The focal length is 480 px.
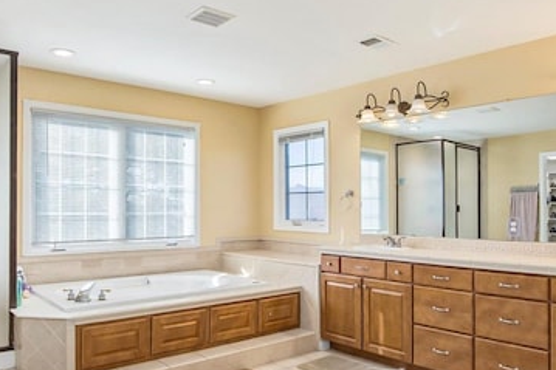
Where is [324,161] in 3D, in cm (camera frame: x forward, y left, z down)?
(500, -48, -23)

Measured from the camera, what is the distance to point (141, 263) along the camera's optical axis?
469 centimetres

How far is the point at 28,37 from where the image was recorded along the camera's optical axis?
11.2 feet

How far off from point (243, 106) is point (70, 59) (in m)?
2.18

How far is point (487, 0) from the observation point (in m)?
2.86

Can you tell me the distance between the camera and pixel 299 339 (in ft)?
13.8

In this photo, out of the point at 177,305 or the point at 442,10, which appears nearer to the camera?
the point at 442,10

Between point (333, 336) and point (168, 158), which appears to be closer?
point (333, 336)

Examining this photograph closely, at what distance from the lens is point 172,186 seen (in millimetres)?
5030

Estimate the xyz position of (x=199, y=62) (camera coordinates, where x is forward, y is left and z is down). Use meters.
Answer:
(4.01, 0.66, -1.01)

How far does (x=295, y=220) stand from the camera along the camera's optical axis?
17.4 feet

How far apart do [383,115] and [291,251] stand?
1.81 m

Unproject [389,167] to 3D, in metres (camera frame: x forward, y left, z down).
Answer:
(4.49, -1.03, -0.15)

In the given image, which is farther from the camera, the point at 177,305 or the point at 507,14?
the point at 177,305

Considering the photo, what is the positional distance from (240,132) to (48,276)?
8.55ft

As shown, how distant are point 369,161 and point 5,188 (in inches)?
122

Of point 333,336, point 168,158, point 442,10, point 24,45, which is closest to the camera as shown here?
point 442,10

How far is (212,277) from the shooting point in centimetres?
474

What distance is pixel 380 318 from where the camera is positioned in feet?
12.7

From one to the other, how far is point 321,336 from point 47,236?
2.63 m

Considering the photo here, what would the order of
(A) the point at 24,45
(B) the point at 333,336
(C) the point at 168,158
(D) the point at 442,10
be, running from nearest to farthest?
(D) the point at 442,10 < (A) the point at 24,45 < (B) the point at 333,336 < (C) the point at 168,158

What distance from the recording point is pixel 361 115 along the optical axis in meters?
4.53

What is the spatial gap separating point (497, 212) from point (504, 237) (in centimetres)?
20
